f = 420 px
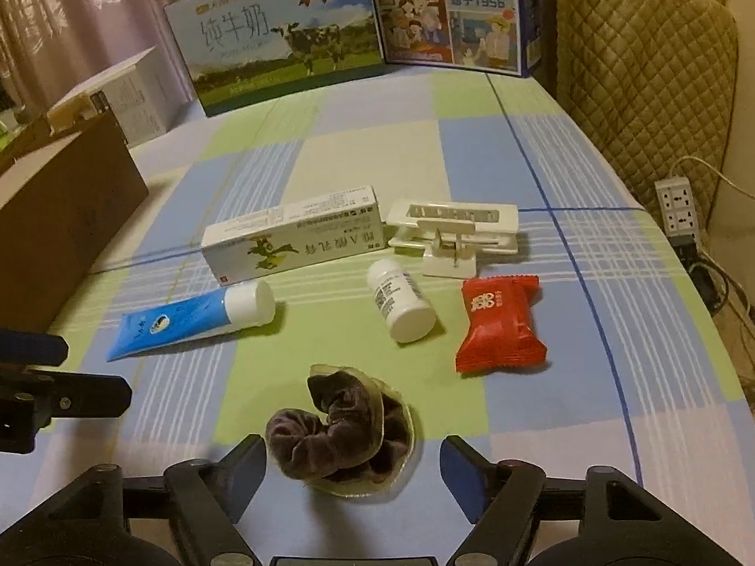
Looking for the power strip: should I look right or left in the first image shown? Right.
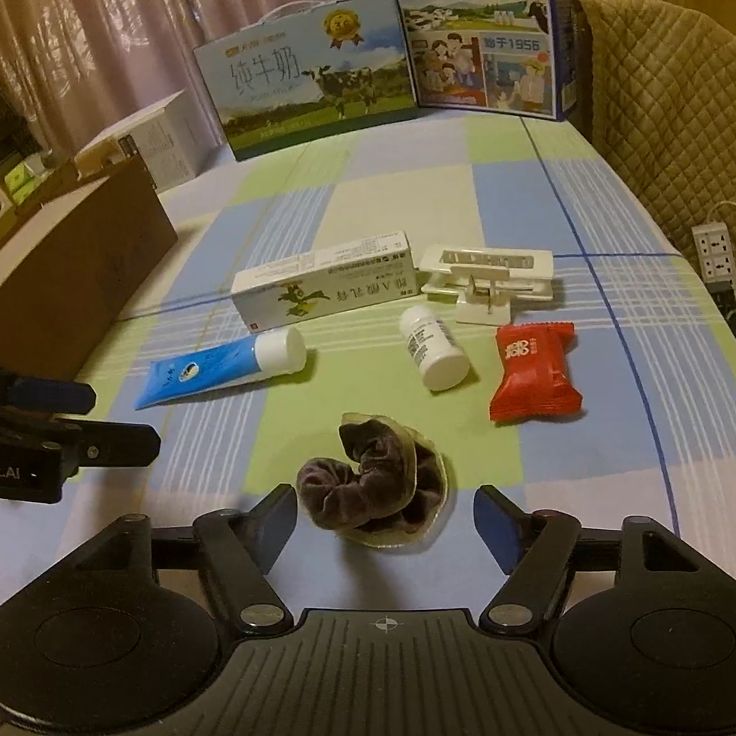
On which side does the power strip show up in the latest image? Right.
